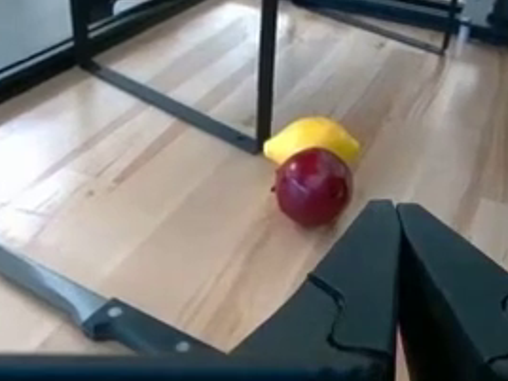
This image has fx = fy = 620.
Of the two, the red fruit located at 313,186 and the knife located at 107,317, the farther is the red fruit.
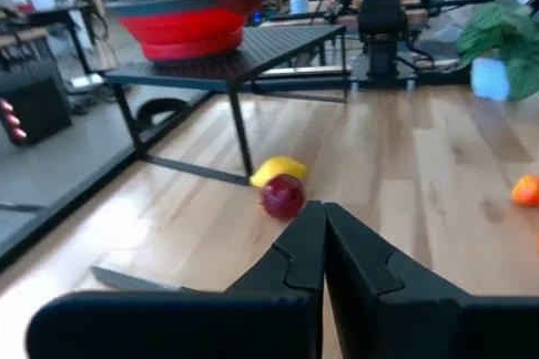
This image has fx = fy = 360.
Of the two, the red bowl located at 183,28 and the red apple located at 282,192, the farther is the red bowl.
